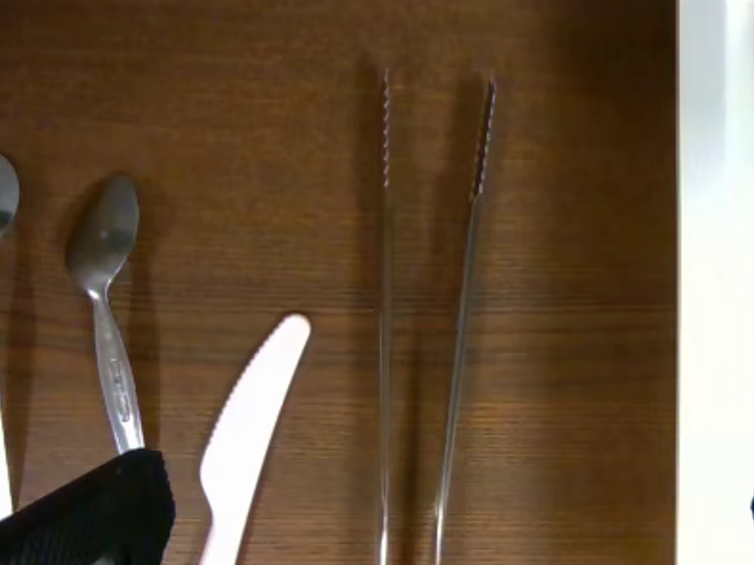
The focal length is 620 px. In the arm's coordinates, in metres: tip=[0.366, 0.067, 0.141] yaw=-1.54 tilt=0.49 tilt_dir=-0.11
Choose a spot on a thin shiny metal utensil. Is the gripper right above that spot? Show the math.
Thin shiny metal utensil: at (489, 109)
Spot straight below the gripper: (436, 358)
Gap right in the picture ≈ 0.020 m
Gap up in the picture ≈ 0.099 m
Picture right, in the arm's axes = (cos(yaw), sin(yaw)) = (cos(-1.54), sin(-1.54)) = (0.031, -1.000)
Picture up, in the arm's axes = (-sin(yaw), cos(yaw)) = (1.000, 0.031)
Move = gap right × picture right + gap up × picture up = 0.020 × (0.031, -1.000) + 0.099 × (1.000, 0.031) = (0.100, -0.017) m
New position = tip + move = (0.366, 0.067) + (0.100, -0.017) = (0.466, 0.050) m
Length of the move = √(0.100² + (-0.017)²) = 0.101 m
Lined up (within 0.02 m)? 0.101 ≥ 0.02, so no
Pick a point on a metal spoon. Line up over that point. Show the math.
Metal spoon: at (104, 241)
Spot straight below the gripper: (436, 358)
Gap right in the picture ≈ -0.127 m
Gap up in the picture ≈ 0.045 m
Picture right, in the arm's axes = (cos(yaw), sin(yaw)) = (cos(-1.54), sin(-1.54)) = (0.031, -1.000)
Picture up, in the arm's axes = (-sin(yaw), cos(yaw)) = (1.000, 0.031)
Move = gap right × picture right + gap up × picture up = -0.127 × (0.031, -1.000) + 0.045 × (1.000, 0.031) = (0.041, 0.128) m
New position = tip + move = (0.366, 0.067) + (0.041, 0.128) = (0.407, 0.195) m
Length of the move = √(0.041² + 0.128²) = 0.134 m
Lined up before the move (within 0.02 m)? 0.134 ≥ 0.02, so no
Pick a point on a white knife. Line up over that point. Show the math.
White knife: at (239, 443)
Spot straight below the gripper: (436, 358)
Gap right in the picture ≈ -0.076 m
Gap up in the picture ≈ -0.033 m
Picture right, in the arm's axes = (cos(yaw), sin(yaw)) = (cos(-1.54), sin(-1.54)) = (0.031, -1.000)
Picture up, in the arm's axes = (-sin(yaw), cos(yaw)) = (1.000, 0.031)
Move = gap right × picture right + gap up × picture up = -0.076 × (0.031, -1.000) + (-0.033) × (1.000, 0.031) = (-0.035, 0.075) m
New position = tip + move = (0.366, 0.067) + (-0.035, 0.075) = (0.331, 0.142) m
Length of the move = √((-0.035)² + 0.075²) = 0.083 m
Lined up before the move (within 0.02 m)? 0.083 ≥ 0.02, so no
